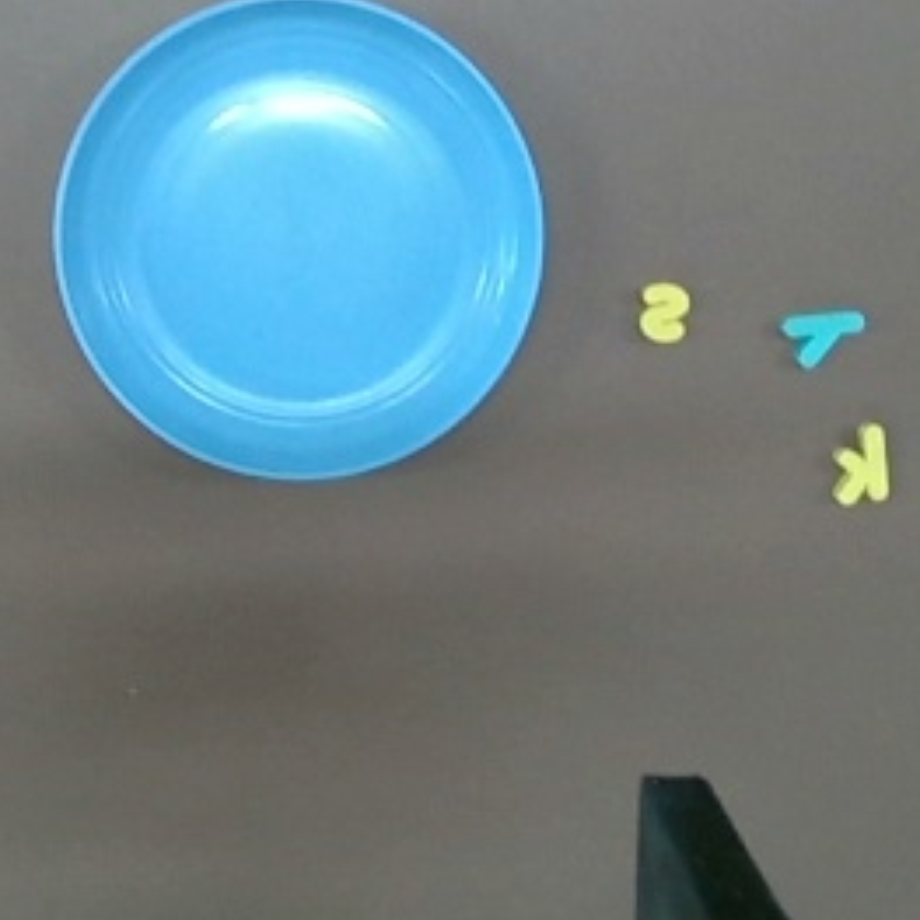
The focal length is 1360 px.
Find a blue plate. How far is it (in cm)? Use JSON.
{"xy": [299, 208], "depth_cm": 56.5}
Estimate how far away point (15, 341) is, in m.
0.58
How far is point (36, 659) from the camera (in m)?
0.59
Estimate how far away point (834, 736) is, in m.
0.60
